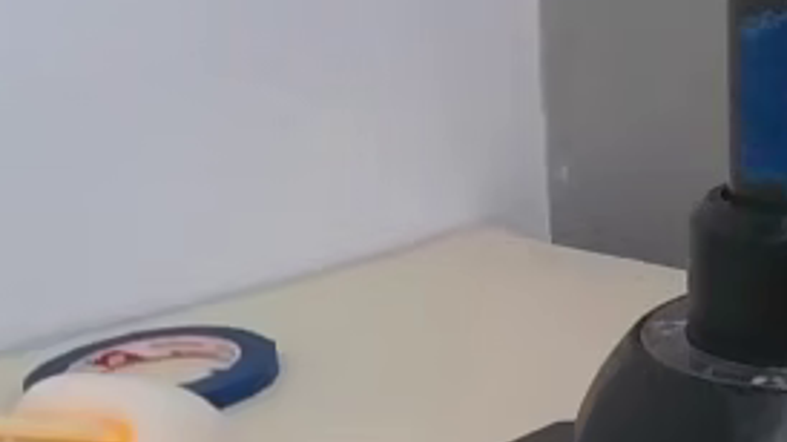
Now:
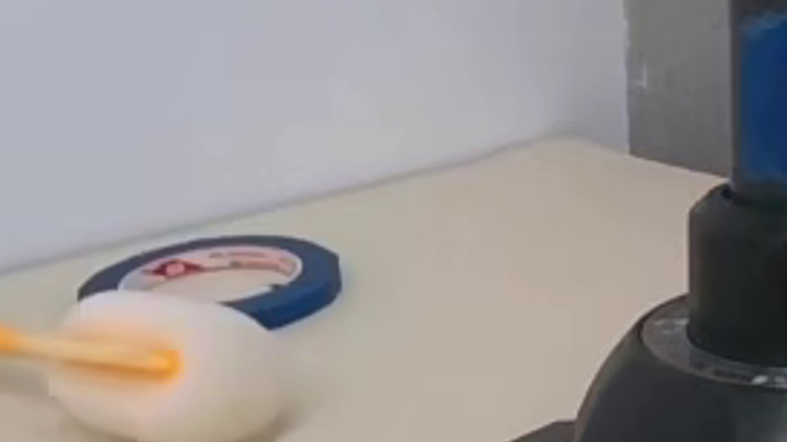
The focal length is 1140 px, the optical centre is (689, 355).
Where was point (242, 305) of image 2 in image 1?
[187, 386]
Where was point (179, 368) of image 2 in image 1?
[132, 441]
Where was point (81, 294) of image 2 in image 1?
[28, 383]
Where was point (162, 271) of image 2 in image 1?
[104, 361]
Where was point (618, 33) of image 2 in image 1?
[540, 128]
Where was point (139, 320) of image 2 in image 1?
[92, 397]
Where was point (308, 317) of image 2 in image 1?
[249, 398]
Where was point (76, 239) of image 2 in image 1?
[18, 334]
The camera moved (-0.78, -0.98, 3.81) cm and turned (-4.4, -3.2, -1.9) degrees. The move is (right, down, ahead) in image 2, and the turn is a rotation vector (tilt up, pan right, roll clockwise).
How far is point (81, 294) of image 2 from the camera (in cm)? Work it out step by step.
Match in image 1: (28, 383)
Lens distortion: too large to triangulate
Depth by eye ~ 51.5 cm
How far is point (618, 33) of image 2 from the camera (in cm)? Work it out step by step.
Match in image 1: (540, 128)
Lens distortion: small
Corrected for the turn = (540, 128) rotated by (4.4, 3.2, 1.9) degrees = (611, 33)
Shift in x = 611 - 618 = -7 px, too small to triangulate
Depth by eye ~ 83.5 cm
